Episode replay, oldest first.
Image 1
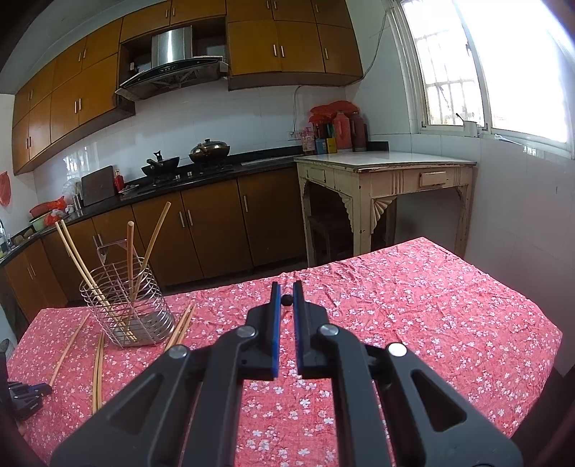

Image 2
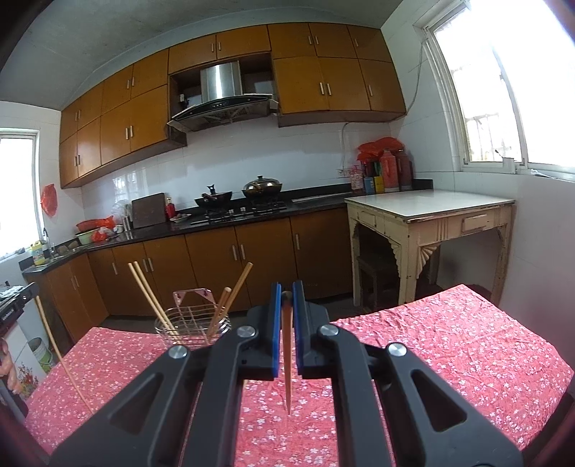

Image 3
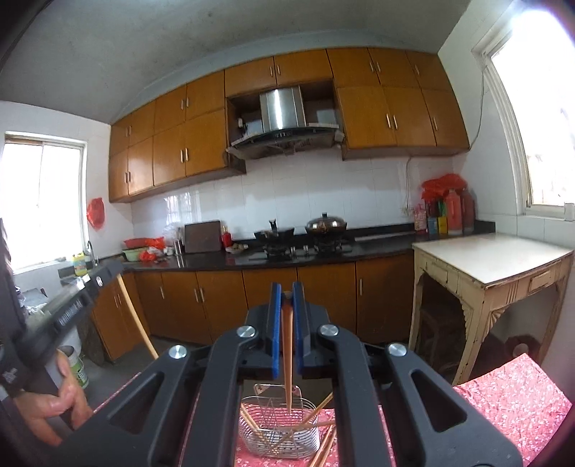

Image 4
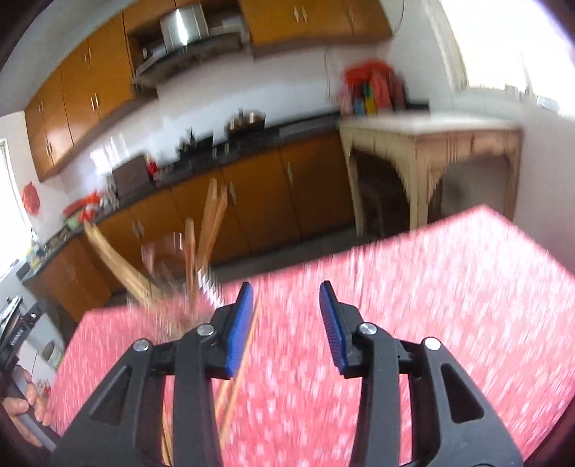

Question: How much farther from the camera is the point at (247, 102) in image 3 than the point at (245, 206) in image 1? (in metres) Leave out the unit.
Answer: 0.26

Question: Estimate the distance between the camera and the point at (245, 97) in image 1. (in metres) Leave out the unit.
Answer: 1.61

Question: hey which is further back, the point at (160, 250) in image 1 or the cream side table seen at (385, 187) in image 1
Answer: point at (160, 250) in image 1

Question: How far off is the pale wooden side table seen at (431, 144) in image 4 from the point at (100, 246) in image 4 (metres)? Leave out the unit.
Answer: 0.83

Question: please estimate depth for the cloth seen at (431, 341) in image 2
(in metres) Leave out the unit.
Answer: 0.34

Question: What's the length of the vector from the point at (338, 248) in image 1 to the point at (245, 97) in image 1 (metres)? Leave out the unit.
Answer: 1.47

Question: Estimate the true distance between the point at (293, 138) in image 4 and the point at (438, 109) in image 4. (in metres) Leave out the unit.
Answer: 1.06

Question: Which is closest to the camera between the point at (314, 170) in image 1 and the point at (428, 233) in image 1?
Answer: point at (314, 170) in image 1

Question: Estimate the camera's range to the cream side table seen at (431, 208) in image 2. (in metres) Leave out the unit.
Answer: 0.72

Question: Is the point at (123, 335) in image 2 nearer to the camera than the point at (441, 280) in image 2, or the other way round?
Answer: point at (123, 335) in image 2

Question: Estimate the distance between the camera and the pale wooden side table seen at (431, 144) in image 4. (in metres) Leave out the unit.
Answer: 0.53

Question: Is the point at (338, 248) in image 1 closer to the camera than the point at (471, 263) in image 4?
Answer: no

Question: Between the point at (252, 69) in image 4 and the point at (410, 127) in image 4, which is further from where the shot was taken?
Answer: point at (252, 69) in image 4

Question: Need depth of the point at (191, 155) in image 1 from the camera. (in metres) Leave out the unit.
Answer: 1.41

